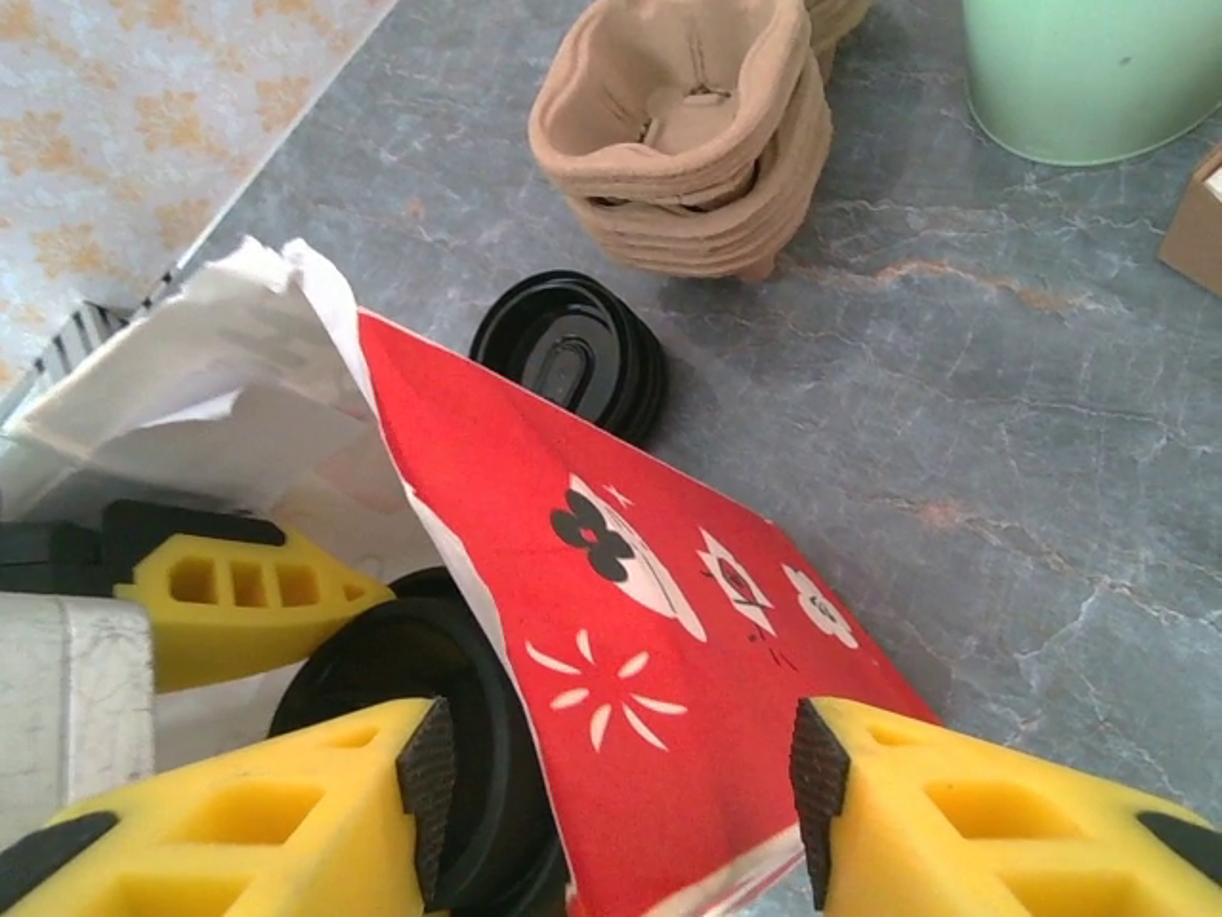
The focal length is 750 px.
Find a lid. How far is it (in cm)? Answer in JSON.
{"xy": [558, 335], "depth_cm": 36.2}
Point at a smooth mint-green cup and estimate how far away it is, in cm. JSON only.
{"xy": [1075, 81], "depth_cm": 27.4}
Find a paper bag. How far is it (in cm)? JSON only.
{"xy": [184, 415], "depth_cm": 14.6}
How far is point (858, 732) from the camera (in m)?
0.08
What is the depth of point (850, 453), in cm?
33.1
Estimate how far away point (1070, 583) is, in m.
0.28
